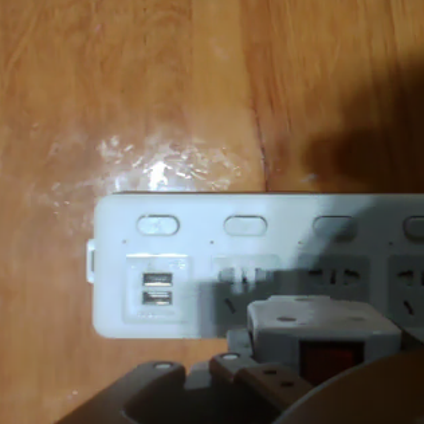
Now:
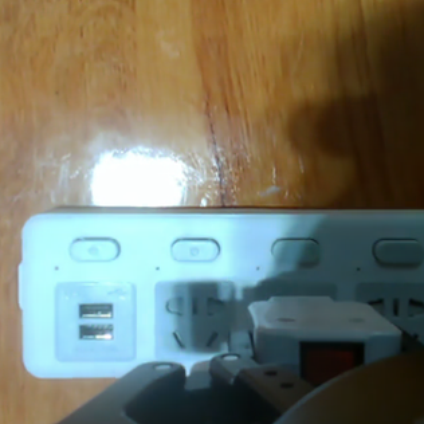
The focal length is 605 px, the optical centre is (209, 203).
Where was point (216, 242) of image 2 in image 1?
[264, 219]
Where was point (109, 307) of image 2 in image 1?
[169, 277]
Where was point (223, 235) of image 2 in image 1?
[270, 213]
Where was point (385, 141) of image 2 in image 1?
[413, 134]
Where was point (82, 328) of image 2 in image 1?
[145, 294]
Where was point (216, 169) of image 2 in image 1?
[262, 158]
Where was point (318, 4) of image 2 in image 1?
[352, 14]
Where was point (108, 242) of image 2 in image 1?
[169, 218]
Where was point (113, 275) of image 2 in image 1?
[173, 248]
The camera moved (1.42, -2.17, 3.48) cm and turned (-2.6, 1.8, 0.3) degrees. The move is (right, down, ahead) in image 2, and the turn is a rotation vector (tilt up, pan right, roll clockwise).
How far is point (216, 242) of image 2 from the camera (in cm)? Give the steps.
Match in image 1: (264, 219)
Lens distortion: small
With the camera's turn undone = (264, 219) rotated by (2.6, -1.8, -0.3) degrees = (245, 191)
Parallax in y = 191 - 242 = -51 px
Pixels from centre = 191 - 203 = -12 px
Depth = (focal length * move down - pixels from centre * move ahead) / parallax = (605 * (-2.17) - (-12) * 3.48) / (-51) = (-1312.85 - (-41.76)) / (-51) = -1271.09 / (-51) = 24.9 cm
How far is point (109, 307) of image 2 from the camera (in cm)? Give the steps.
Match in image 1: (169, 277)
Lens distortion: small
With the camera's turn undone = (169, 277) rotated by (2.6, -1.8, -0.3) degrees = (150, 250)
Parallax in y = 250 - 307 = -57 px
Pixels from centre = 250 - 203 = 47 px
Depth = (focal length * move down - pixels from centre * move ahead) / parallax = (605 * (-2.17) - 47 * 3.48) / (-57) = (-1312.85 - 163.56) / (-57) = -1476.41 / (-57) = 25.9 cm
